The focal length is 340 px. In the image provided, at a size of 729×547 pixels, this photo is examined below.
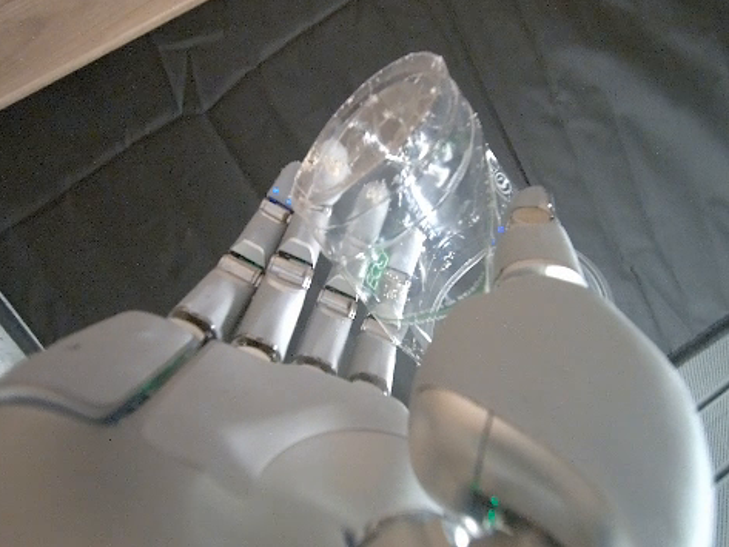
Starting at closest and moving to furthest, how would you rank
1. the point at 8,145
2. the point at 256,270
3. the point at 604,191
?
the point at 256,270 → the point at 8,145 → the point at 604,191

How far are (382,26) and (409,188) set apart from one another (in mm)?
537

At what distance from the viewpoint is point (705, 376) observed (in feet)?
3.679

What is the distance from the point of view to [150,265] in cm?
50.5

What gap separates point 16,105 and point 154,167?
0.635 ft

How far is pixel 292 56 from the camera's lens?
513mm

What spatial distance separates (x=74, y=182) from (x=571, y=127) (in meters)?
0.772

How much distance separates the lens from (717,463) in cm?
112.5

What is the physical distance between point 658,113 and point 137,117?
0.833 m

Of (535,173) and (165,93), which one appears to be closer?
(165,93)

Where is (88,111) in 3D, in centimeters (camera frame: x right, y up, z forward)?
(-39.4, 21.3, 48.1)

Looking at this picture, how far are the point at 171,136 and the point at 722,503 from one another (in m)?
1.661

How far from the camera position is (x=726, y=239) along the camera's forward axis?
639mm

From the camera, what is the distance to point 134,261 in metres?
0.502

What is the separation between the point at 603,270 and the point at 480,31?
1.379 feet

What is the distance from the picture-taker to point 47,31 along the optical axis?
0.395m

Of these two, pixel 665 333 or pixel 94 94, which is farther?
pixel 665 333

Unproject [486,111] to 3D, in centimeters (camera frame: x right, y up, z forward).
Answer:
(19.3, 23.8, 56.1)

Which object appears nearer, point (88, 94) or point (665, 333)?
point (88, 94)

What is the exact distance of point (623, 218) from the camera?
0.609 metres

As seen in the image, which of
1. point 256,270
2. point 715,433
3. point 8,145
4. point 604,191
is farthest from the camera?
point 715,433

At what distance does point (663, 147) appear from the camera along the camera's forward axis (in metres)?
0.610

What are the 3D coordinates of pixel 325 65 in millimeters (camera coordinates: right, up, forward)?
(-59, 287, 521)
